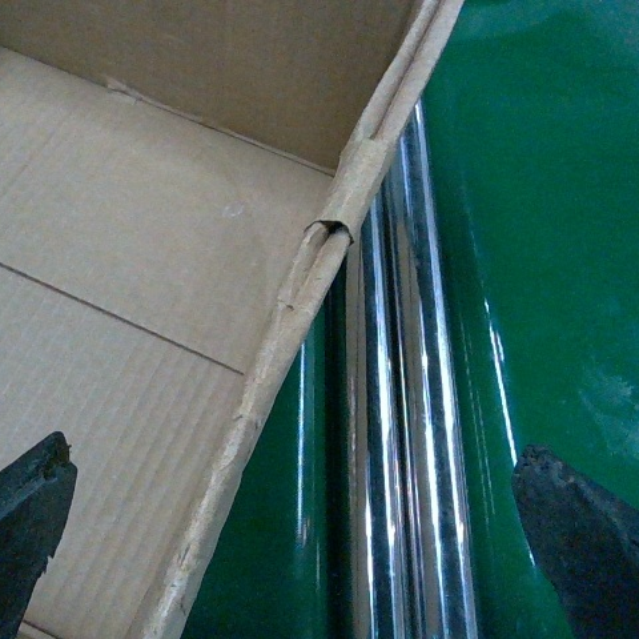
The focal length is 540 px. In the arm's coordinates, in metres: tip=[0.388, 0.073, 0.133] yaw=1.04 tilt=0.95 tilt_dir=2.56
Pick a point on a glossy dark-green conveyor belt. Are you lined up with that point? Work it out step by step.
Glossy dark-green conveyor belt: at (543, 100)
Going straight down, the gripper lands at: (239, 521)
Error right in the image ≈ 0.229 m
Error up in the image ≈ 0.312 m
Image right, in the arm's axes = (cos(yaw), sin(yaw)) = (cos(1.04), sin(1.04)) = (0.506, 0.862)
Image up, in the arm's axes = (-sin(yaw), cos(yaw)) = (-0.862, 0.506)
Move = error right × image right + error up × image up = 0.229 × (0.506, 0.862) + 0.312 × (-0.862, 0.506) = (-0.153, 0.355) m
New position = tip + move = (0.388, 0.073) + (-0.153, 0.355) = (0.235, 0.428) m
Distance to move = √((-0.153)² + 0.355²) = 0.387 m
Lined up (within 0.02 m)? 0.387 ≥ 0.02, so no
